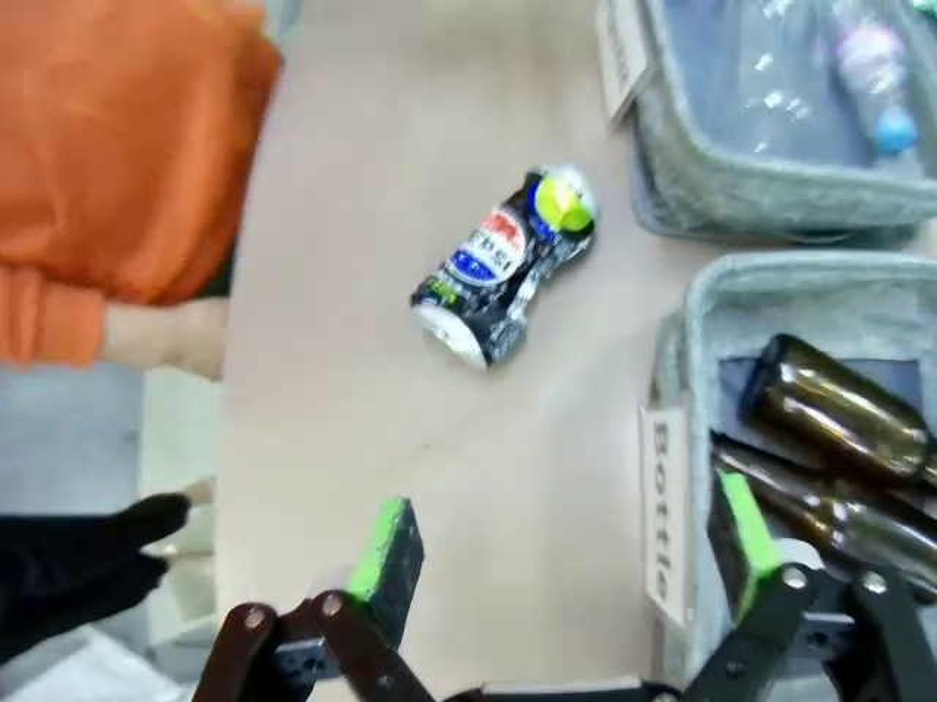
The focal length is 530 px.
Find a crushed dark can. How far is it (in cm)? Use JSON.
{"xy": [473, 303], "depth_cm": 31.4}
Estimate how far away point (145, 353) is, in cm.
41.9
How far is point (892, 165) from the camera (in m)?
0.279
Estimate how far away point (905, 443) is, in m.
0.222
